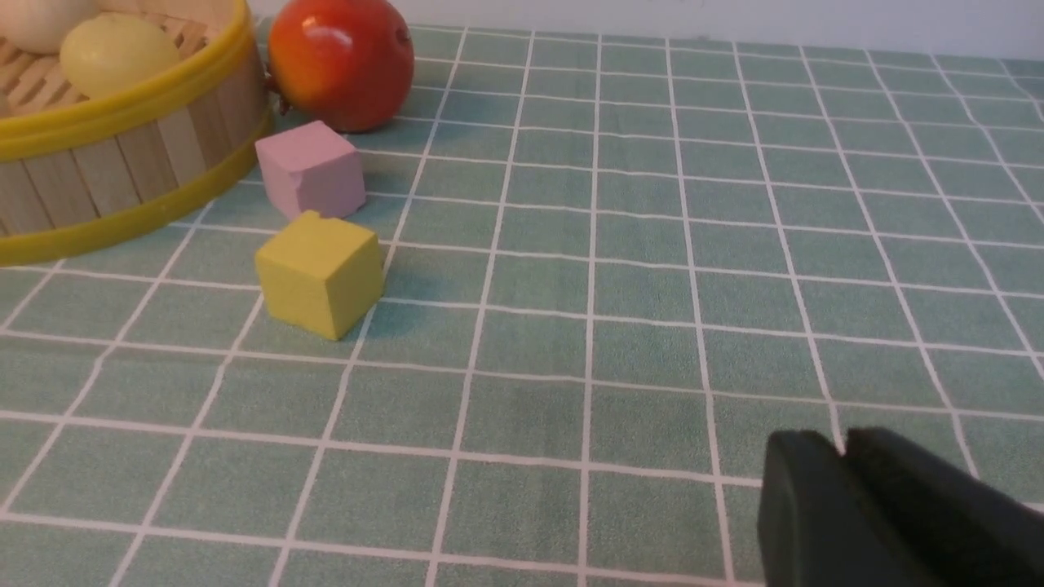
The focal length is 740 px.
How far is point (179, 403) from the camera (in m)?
0.283
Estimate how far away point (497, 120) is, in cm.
45.0
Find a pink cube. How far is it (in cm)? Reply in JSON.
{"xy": [310, 160], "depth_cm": 34.5}
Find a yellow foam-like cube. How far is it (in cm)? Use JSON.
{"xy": [320, 275], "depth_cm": 28.7}
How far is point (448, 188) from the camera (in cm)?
39.5
